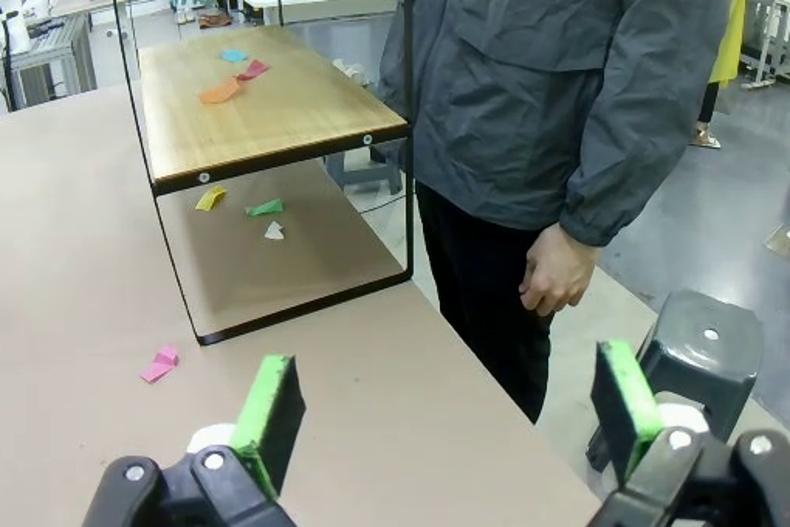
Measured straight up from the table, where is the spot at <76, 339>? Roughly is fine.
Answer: 0 mm
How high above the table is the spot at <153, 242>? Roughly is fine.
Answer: 0 mm
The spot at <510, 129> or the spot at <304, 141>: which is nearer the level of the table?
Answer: the spot at <510, 129>
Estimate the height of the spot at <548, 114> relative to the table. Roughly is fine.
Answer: 113 mm
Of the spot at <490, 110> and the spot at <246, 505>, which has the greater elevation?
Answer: the spot at <246, 505>
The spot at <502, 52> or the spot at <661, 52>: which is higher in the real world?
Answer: the spot at <661, 52>
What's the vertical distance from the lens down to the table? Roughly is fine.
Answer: 343 mm
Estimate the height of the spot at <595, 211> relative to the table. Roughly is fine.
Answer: 53 mm
